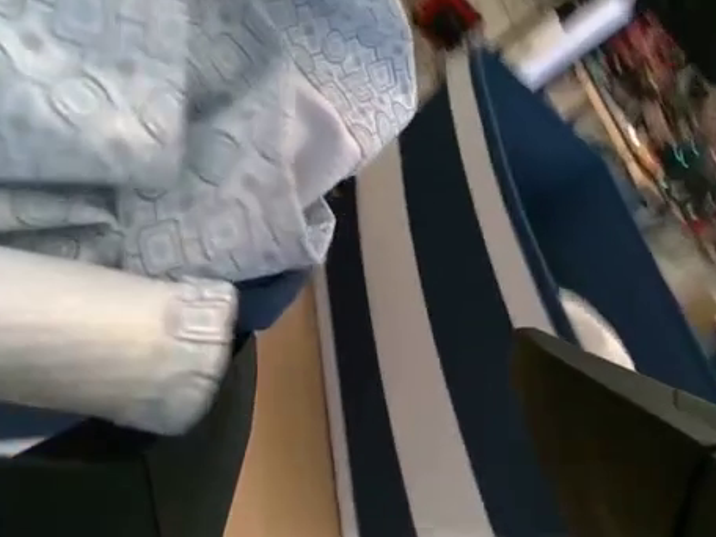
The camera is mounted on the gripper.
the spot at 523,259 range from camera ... 31.0 centimeters.
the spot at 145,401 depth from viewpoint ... 6.3 centimeters.
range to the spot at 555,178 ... 58.9 centimeters.
